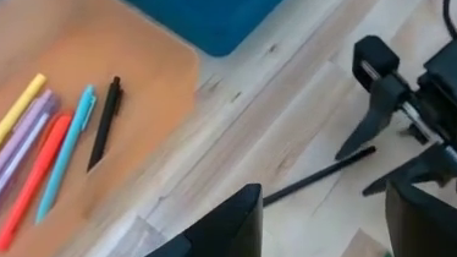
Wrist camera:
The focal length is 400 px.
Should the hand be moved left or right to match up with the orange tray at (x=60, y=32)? left
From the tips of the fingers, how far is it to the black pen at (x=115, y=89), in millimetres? approximately 352 millimetres
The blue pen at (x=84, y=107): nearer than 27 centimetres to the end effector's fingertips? no
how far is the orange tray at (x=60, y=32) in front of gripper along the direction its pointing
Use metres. approximately 0.338 metres
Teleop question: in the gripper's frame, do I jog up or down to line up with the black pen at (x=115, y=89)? down
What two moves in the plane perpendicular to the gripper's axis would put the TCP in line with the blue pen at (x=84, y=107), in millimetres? left 210 millimetres; down 56 millimetres
